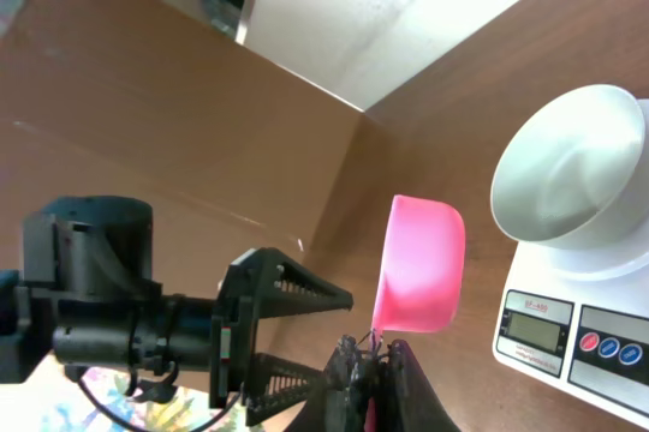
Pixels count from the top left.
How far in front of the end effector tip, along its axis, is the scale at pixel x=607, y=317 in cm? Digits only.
13.8
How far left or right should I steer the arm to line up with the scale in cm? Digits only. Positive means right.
+15.1
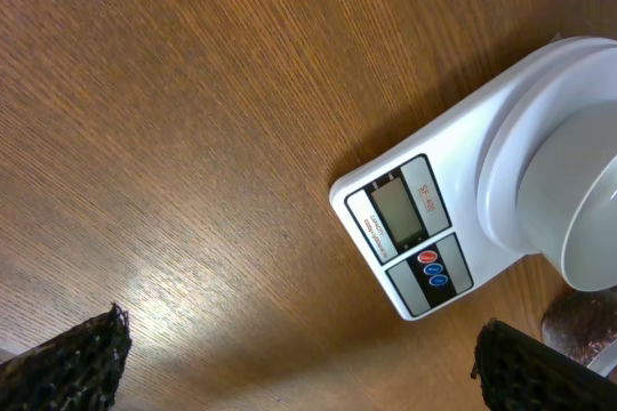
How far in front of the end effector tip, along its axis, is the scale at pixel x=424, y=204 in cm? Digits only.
14.4
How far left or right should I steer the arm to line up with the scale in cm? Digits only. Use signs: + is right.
+7.5
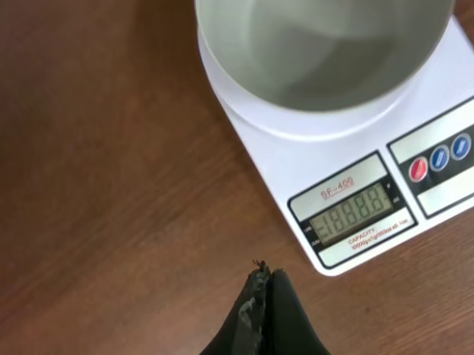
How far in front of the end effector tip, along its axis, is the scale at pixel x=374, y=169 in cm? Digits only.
12.2
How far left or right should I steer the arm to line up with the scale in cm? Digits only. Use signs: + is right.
+6.4
